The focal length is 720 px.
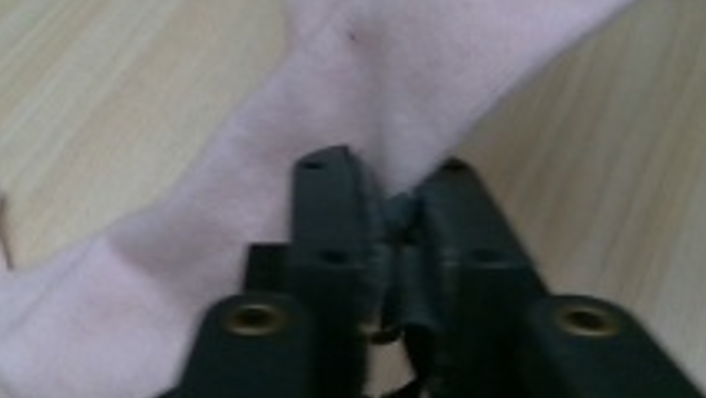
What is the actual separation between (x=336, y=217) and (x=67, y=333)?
49mm

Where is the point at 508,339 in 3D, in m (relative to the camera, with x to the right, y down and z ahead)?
(0.016, 0.015, 0.076)

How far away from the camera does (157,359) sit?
10.7 cm

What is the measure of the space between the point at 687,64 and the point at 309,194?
152 millimetres

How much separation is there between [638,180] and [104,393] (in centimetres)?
13.6

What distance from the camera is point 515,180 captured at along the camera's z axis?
0.182 meters

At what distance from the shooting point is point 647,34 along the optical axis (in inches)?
8.12

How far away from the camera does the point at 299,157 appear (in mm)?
100

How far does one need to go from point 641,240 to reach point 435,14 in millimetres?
107

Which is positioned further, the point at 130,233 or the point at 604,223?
the point at 604,223

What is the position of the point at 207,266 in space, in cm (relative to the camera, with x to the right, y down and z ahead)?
(-2.1, 1.0, 10.4)

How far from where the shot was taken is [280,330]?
0.067 meters

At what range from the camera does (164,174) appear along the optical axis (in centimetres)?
18.4

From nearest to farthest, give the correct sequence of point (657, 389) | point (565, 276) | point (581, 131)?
point (657, 389) → point (565, 276) → point (581, 131)

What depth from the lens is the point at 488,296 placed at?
7.6cm

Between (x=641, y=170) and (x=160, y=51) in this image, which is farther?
(x=160, y=51)

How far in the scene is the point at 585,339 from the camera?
68 mm

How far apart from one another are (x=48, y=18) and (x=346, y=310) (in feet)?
0.578

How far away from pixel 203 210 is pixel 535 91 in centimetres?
12.1

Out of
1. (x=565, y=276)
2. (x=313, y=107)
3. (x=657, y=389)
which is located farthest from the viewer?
(x=565, y=276)

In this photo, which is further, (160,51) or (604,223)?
(160,51)

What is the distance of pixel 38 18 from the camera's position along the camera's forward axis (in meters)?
0.211

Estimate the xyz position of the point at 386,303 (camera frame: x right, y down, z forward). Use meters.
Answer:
(0.004, 0.012, 0.087)
